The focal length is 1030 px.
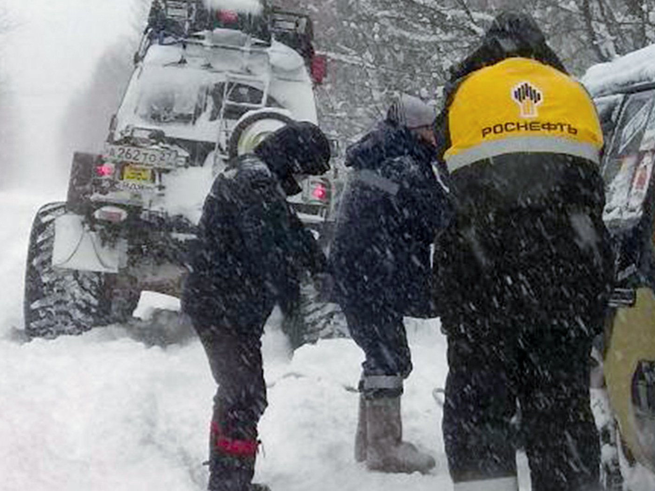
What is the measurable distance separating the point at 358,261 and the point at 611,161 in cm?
136

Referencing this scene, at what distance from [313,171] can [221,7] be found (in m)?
5.27

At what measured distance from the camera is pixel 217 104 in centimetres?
871

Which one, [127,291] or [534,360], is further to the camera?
[127,291]

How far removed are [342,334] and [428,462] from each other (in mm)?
2885

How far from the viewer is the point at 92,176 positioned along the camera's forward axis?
25.1ft

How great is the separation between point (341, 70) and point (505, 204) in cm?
2079

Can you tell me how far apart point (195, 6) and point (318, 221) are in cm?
282

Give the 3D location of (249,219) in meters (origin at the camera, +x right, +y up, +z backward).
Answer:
(-0.33, 0.11, -4.35)

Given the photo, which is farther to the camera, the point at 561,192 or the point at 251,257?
the point at 251,257

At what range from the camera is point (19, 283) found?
41.5ft

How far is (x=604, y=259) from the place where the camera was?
313 cm

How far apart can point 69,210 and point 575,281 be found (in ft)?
18.1

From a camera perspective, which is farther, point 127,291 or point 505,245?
point 127,291

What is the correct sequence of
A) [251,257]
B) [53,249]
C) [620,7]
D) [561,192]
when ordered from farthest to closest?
[620,7]
[53,249]
[251,257]
[561,192]

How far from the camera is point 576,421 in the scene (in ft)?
10.3

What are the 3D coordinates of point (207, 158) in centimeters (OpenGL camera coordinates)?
(-96, 70, -832)

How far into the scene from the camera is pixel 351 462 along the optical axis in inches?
201

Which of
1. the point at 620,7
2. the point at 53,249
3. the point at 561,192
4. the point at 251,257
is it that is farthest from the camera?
the point at 620,7

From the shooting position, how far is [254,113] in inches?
281

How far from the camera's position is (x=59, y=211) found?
8454 mm

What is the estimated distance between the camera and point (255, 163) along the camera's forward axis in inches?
176

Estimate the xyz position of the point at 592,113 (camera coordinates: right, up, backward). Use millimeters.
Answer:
(832, 414, -3215)
